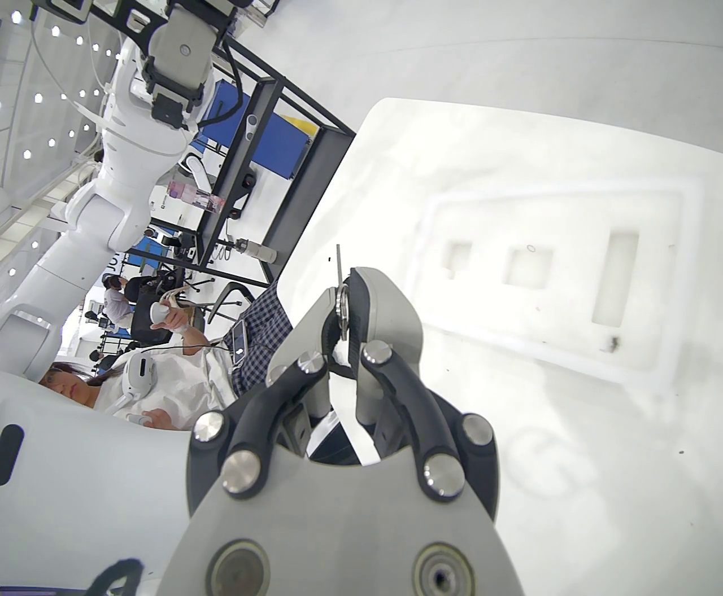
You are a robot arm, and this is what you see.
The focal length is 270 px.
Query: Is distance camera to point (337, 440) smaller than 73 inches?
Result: Yes.
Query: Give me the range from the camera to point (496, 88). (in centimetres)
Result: 111.4 centimetres.
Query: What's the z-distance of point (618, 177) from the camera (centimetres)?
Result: 26.5 centimetres.
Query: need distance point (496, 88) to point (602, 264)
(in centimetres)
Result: 127.9 centimetres.
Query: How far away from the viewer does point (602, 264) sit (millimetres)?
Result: 253 millimetres.
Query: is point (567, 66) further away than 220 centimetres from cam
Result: No.
